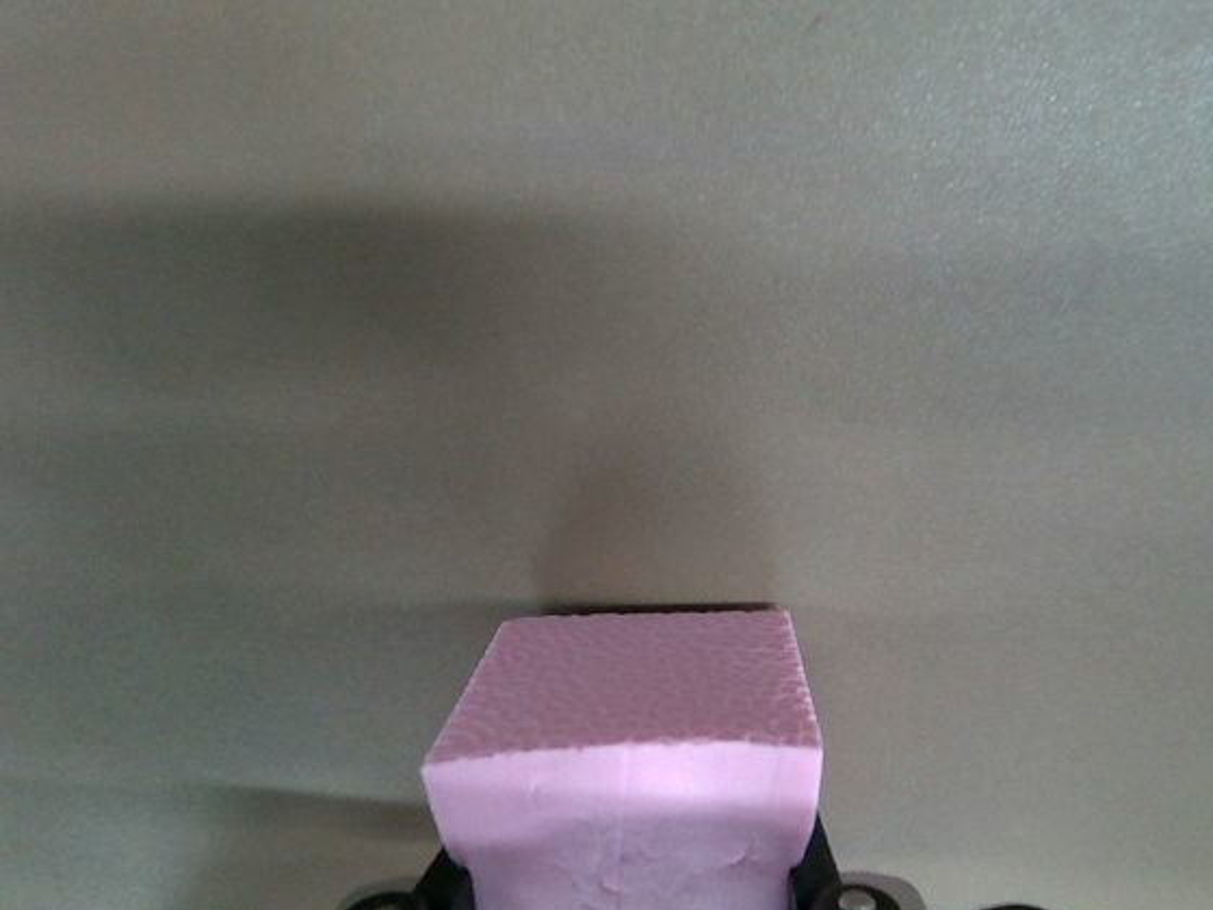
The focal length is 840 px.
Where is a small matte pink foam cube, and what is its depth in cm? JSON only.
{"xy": [622, 768], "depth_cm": 12.3}
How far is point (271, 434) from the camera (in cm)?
17.1
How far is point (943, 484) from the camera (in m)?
0.172
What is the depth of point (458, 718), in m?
0.135
